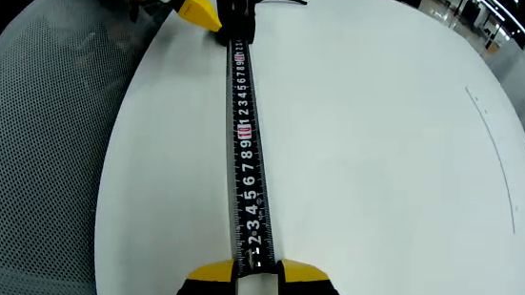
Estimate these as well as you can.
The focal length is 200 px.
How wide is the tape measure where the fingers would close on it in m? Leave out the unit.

0.023

